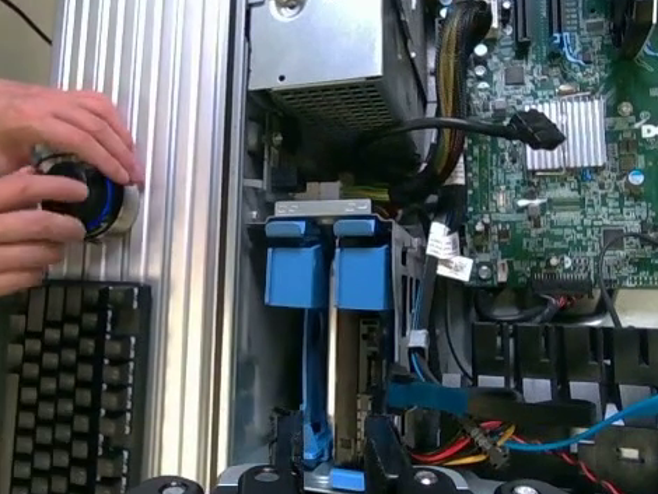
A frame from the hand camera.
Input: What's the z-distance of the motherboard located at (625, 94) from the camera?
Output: roughly 34.5 centimetres
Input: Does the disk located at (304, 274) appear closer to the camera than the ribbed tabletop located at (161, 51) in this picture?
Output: yes
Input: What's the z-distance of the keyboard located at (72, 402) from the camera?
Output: roughly 41.5 centimetres
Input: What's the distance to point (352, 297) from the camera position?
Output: roughly 23.9 centimetres
